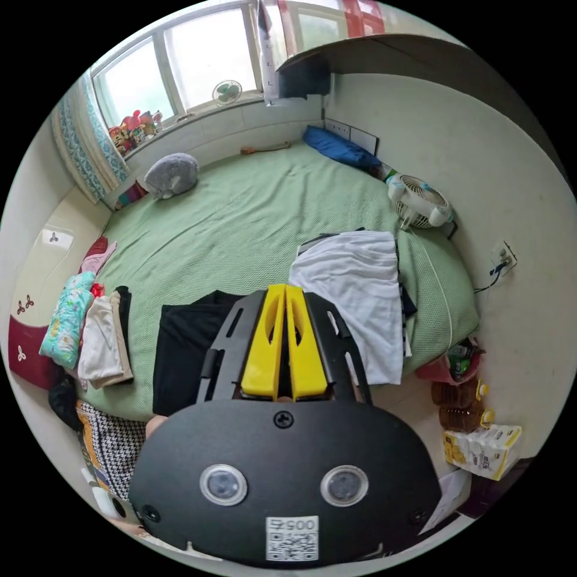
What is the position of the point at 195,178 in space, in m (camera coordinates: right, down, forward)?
(-0.614, -0.723, 0.836)

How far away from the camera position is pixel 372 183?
64.9 centimetres

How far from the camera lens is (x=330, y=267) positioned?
14.45 inches

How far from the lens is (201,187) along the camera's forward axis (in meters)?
0.841

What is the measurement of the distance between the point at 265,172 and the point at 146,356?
100.1 cm

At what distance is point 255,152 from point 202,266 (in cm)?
107.6

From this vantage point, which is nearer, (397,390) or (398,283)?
(398,283)

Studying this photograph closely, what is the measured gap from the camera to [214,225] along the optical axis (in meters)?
0.615

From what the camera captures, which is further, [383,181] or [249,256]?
[383,181]

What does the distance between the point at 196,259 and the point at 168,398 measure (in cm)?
45.9

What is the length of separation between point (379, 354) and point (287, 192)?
0.691 m

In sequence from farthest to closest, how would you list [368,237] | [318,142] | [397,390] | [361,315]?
1. [318,142]
2. [397,390]
3. [368,237]
4. [361,315]

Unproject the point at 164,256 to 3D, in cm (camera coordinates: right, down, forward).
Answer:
(-51.9, -13.8, 57.0)

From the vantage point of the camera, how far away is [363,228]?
46.6 cm

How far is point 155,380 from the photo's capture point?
1.170 ft

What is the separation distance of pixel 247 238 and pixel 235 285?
180 mm

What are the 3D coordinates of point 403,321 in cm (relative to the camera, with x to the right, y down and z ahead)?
(26.9, 7.3, 34.3)

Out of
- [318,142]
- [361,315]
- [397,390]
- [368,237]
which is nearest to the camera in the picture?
[361,315]

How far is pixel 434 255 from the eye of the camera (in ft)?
1.407

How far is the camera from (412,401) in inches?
24.26

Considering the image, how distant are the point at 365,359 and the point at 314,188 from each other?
0.680 metres

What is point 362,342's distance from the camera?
322mm

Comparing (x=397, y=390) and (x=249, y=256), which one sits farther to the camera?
(x=397, y=390)
